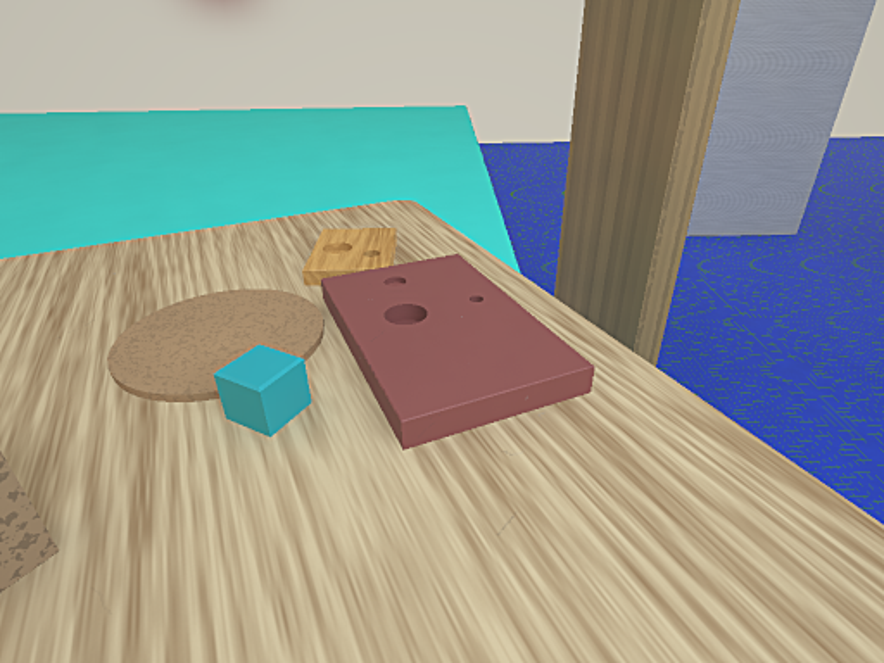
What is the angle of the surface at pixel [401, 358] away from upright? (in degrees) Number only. 90
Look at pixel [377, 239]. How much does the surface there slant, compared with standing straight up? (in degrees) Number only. 90
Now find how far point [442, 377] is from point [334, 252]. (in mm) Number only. 170
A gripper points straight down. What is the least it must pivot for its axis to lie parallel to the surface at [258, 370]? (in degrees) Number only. 90
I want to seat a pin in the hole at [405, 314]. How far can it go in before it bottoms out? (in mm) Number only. 9
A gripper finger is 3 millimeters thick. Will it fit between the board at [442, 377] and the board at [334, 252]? Yes.
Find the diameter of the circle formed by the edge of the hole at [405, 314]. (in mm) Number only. 21
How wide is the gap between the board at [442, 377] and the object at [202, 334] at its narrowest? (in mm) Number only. 6
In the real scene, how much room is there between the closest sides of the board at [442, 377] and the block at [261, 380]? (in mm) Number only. 25
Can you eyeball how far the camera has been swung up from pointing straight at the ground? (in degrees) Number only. 59
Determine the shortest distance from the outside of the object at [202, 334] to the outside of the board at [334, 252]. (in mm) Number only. 17
